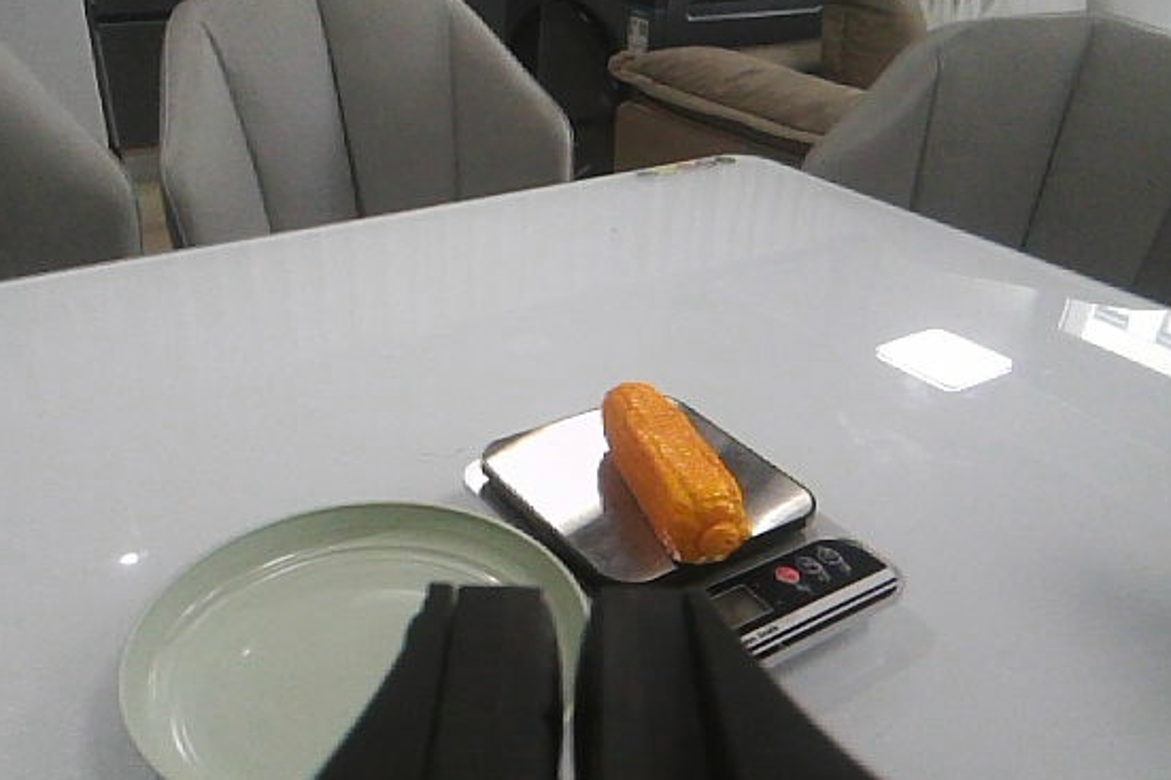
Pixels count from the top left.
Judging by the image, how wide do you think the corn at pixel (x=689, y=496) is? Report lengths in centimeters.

That'd be about 4.3 centimeters.

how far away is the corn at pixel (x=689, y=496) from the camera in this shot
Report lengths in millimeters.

It's about 474 millimeters away.

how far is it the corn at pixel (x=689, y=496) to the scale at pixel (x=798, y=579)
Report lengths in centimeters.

Roughly 7.7 centimeters in a straight line.

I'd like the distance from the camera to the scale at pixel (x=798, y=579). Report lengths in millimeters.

506 millimeters, roughly.

